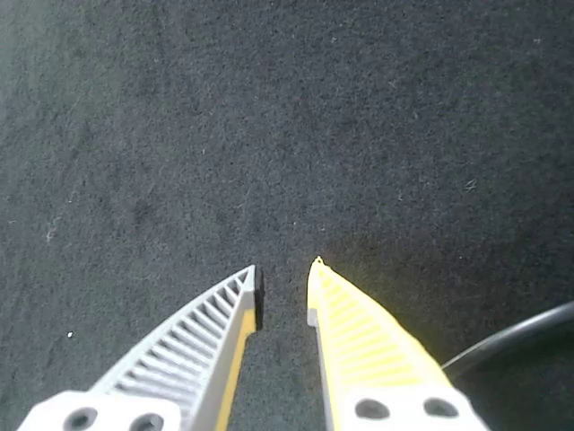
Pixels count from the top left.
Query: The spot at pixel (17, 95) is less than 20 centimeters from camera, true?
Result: nope
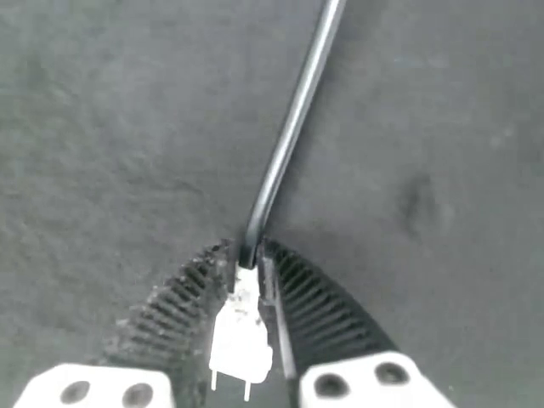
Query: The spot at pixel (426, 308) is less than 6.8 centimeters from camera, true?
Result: nope
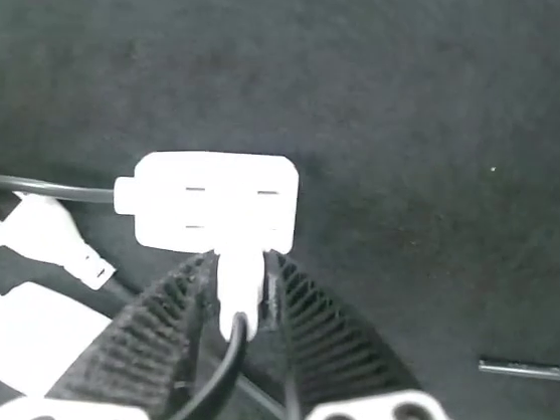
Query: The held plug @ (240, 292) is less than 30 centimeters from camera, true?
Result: yep
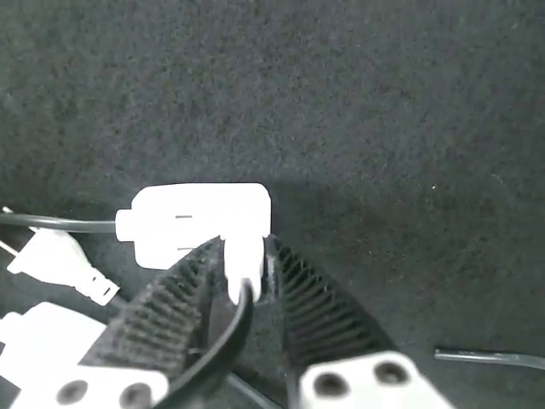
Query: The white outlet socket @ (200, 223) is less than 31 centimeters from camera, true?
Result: yep
